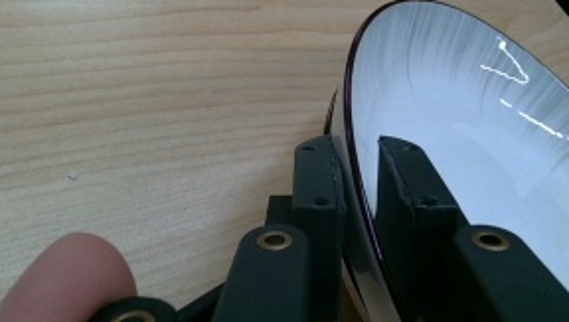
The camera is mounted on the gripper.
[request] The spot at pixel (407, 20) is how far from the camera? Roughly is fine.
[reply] 6 inches
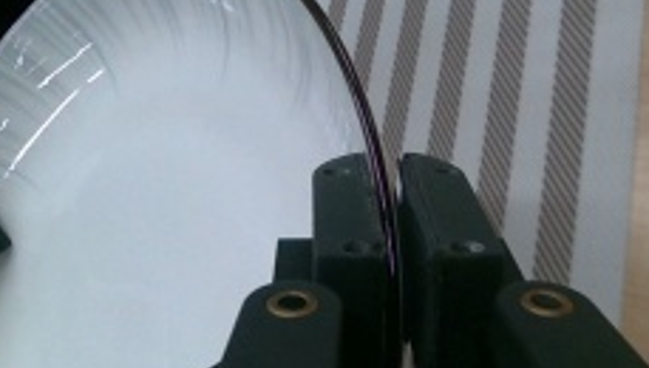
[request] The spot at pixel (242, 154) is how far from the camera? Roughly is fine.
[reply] 6 inches
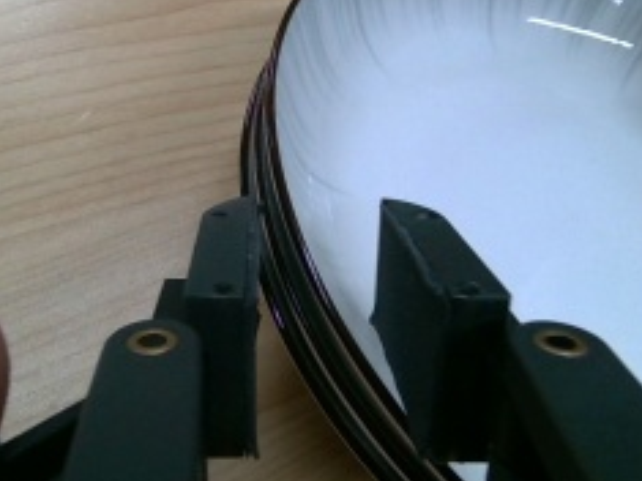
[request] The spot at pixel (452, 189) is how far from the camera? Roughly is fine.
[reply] 7 inches
